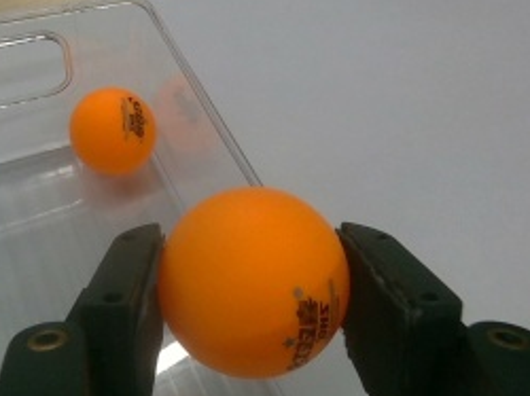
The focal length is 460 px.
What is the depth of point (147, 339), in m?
0.08
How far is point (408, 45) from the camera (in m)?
0.32
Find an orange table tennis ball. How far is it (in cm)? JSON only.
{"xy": [253, 270], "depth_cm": 6.9}
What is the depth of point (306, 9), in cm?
32.3
